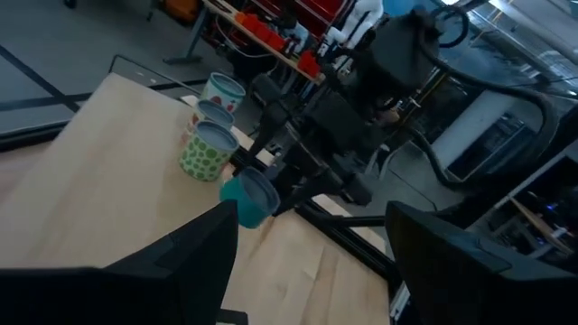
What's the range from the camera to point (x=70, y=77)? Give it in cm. 207.2
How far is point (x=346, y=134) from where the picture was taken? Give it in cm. 29.8
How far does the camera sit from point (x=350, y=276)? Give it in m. 0.681
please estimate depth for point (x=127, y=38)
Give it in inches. 121.5
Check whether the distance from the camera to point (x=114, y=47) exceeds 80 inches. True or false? True.
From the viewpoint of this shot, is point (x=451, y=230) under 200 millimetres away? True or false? True.
